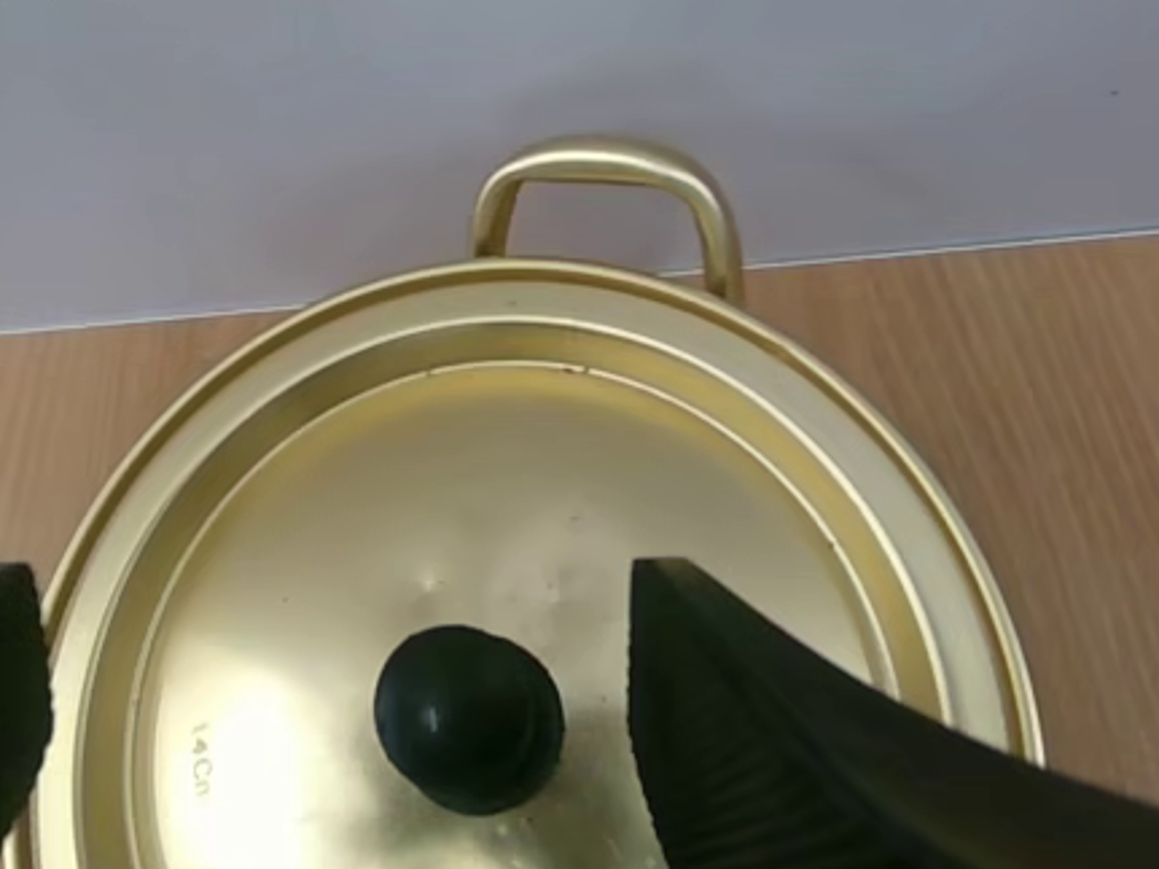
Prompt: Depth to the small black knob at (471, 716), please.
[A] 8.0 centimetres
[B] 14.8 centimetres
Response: B

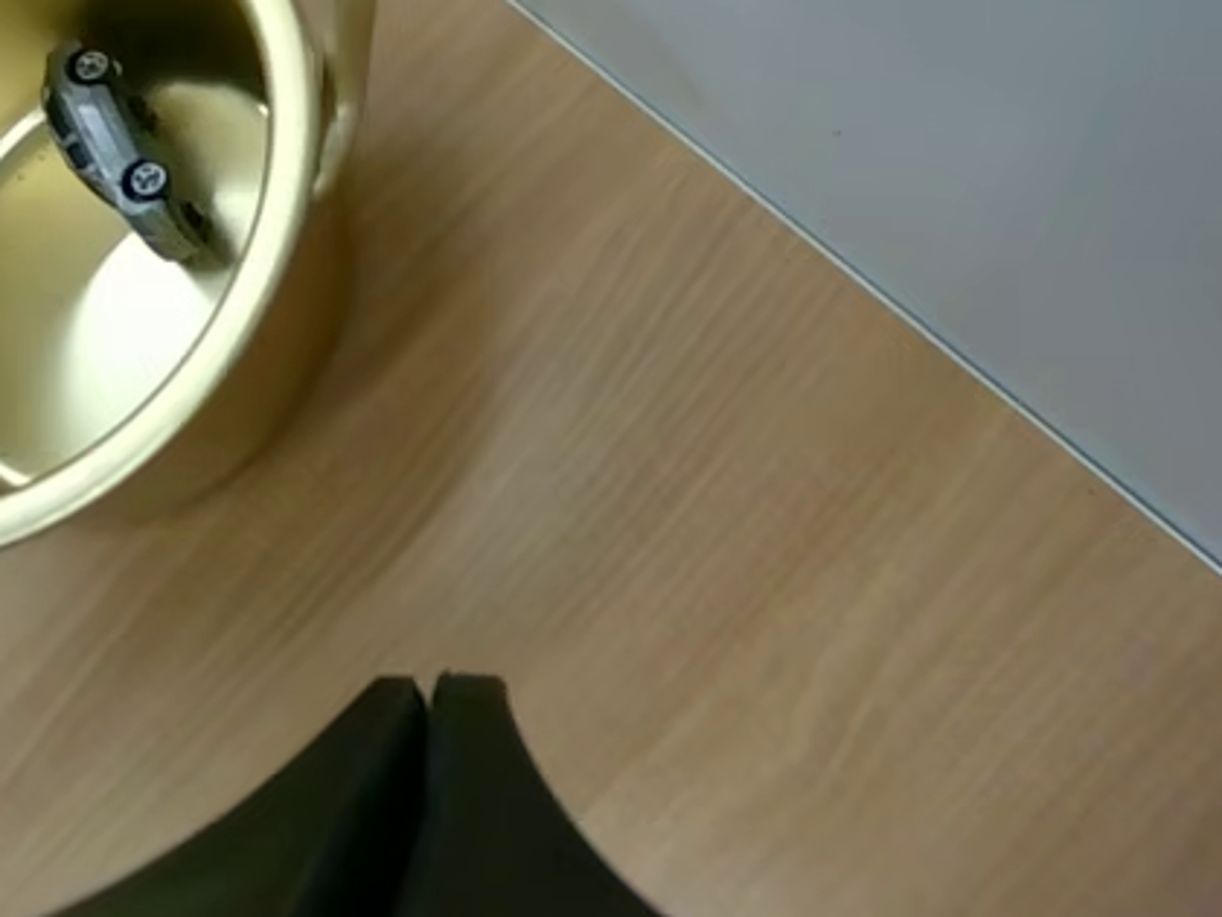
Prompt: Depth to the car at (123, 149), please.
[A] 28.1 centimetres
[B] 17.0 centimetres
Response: A

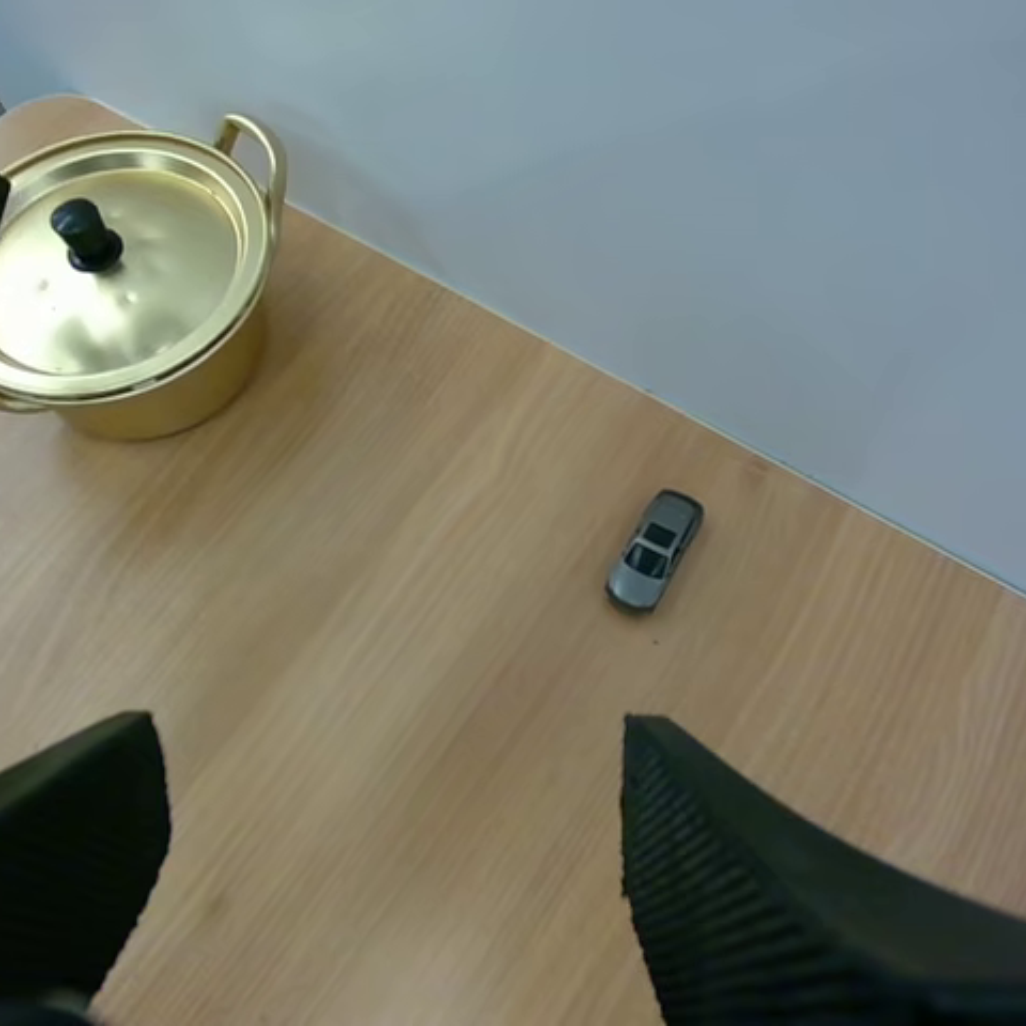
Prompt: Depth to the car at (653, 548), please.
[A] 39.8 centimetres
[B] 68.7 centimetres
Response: A

